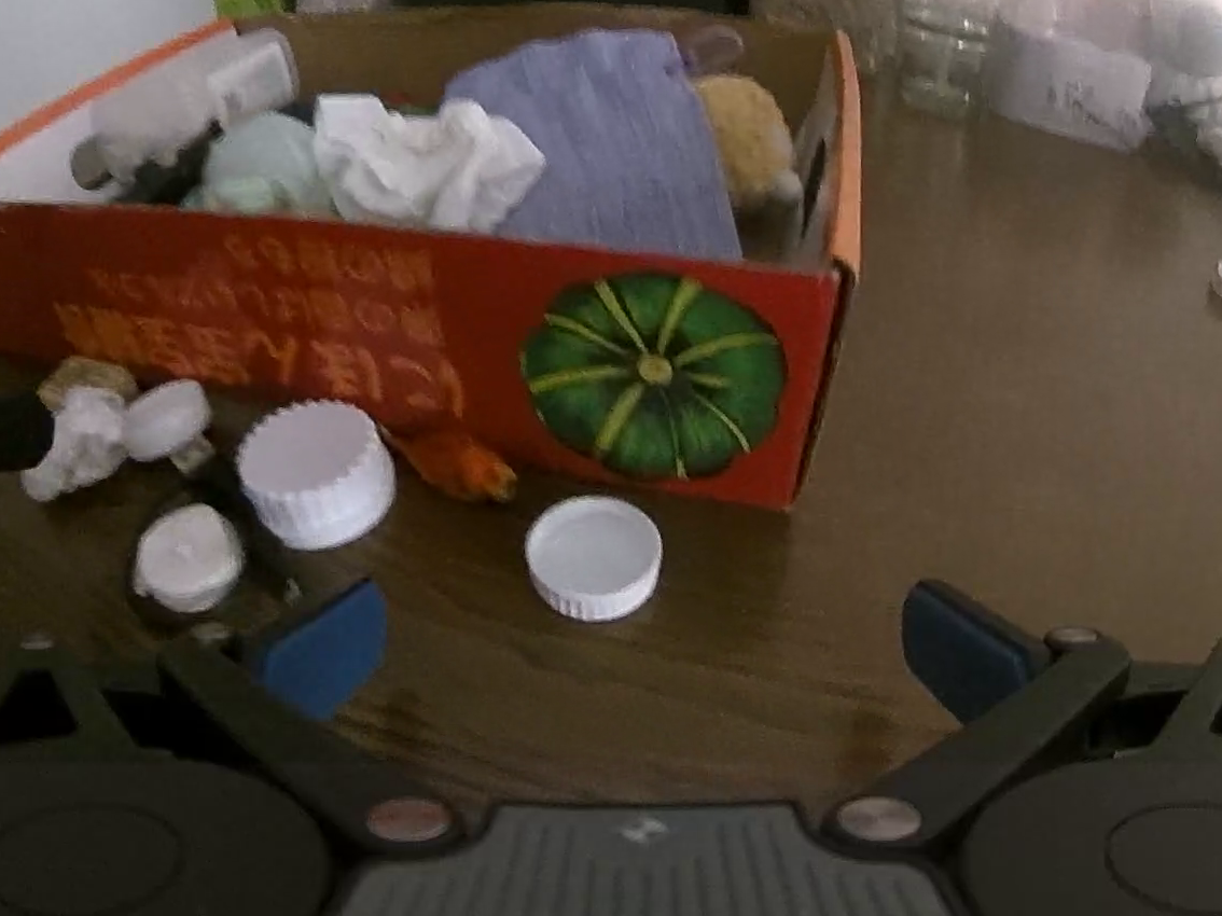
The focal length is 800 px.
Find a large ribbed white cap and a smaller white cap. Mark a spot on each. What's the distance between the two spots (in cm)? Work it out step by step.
Large ribbed white cap: at (318, 474), depth: about 18.5 cm
Smaller white cap: at (595, 557), depth: about 18.0 cm
Difference in the image plane: about 7.1 cm
Depth difference = 18.5 - 18.0 = 0.5 cm
Straight-line distance = sqrt(difference in the image plane^2 + depth difference^2) = sqrt(7.1^2 + 0.5^2) = 7.1 cm
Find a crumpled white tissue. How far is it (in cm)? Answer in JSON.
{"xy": [86, 442], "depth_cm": 18.5}
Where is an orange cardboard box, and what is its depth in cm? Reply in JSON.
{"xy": [302, 307], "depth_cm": 18.8}
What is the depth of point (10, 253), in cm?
20.1
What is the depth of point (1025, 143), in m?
0.440
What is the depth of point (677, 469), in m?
0.197
